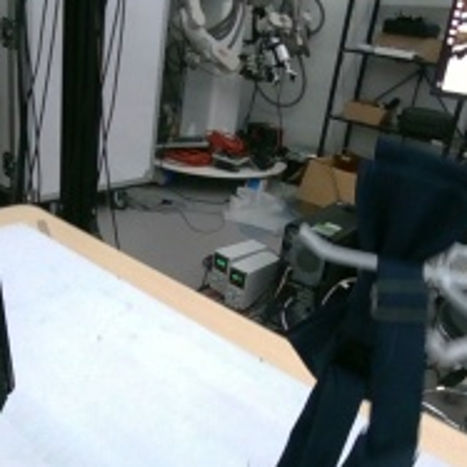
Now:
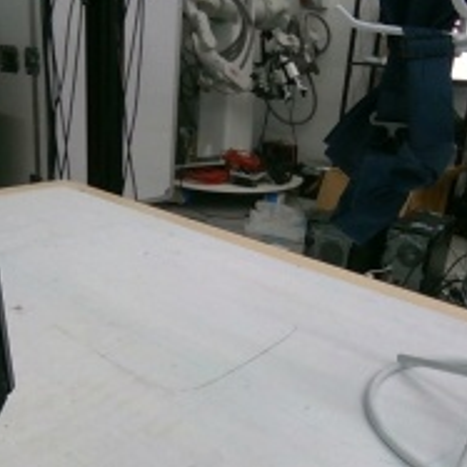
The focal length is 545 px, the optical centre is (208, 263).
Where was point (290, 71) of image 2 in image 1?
[280, 53]
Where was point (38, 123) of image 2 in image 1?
[14, 100]
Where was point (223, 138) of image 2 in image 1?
[208, 118]
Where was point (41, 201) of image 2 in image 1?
out of view
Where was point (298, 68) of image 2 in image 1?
[288, 51]
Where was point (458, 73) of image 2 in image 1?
[449, 84]
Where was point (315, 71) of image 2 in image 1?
[306, 53]
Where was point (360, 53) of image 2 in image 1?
[353, 39]
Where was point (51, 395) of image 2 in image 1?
out of view
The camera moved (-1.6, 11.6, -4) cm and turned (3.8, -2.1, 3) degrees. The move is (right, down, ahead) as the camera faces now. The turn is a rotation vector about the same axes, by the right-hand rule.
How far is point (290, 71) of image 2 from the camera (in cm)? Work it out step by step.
Match in image 1: (280, 53)
Lens distortion: small
Corrected for the turn = (280, 53) rotated by (-3.8, 2.1, -3) degrees = (289, 89)
Parallax in y = 89 - 71 = 18 px
Pixels from centre = 89 - 263 = -174 px
Depth = (focal length · move down - pixels from centre · move ahead) / parallax = (545 · 11.6 - (-174) · (-4)) / 18 = (6322 - 696) / 18 = 5626 / 18 = 312.6 cm
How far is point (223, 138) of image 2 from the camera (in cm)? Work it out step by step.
Match in image 1: (208, 118)
Lens distortion: small
Corrected for the turn = (208, 118) rotated by (-3.8, 2.1, -3) degrees = (221, 156)
Parallax in y = 156 - 138 = 18 px
Pixels from centre = 156 - 263 = -107 px
Depth = (focal length · move down - pixels from centre · move ahead) / parallax = (545 · 11.6 - (-107) · (-4)) / 18 = (6322 - 428) / 18 = 5894 / 18 = 327.4 cm
